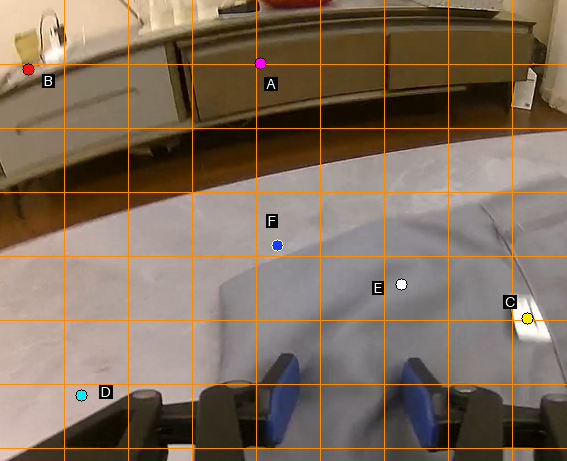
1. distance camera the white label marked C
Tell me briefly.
0.141 m, roughly.
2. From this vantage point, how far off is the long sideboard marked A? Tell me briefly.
1.113 m, roughly.
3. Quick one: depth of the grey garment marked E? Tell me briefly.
Roughly 0.162 m.
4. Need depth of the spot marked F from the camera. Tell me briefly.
It's 0.283 m away.
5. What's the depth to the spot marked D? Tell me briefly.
Approximately 0.207 m.
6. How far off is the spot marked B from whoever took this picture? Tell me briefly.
Depth: 1.100 m.
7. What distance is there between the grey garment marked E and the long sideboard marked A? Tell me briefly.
I'd say 1.071 m.
